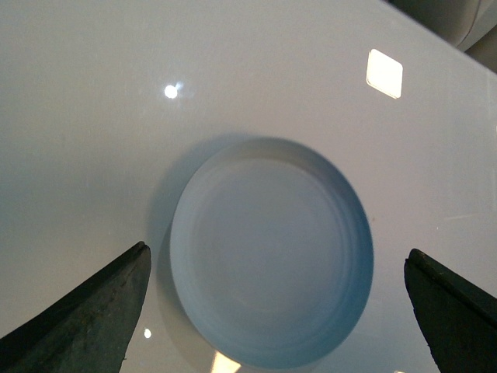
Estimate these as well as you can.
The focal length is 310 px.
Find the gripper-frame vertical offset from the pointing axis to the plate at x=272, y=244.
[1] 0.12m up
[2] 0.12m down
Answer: [2]
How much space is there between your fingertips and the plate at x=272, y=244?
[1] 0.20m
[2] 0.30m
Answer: [1]
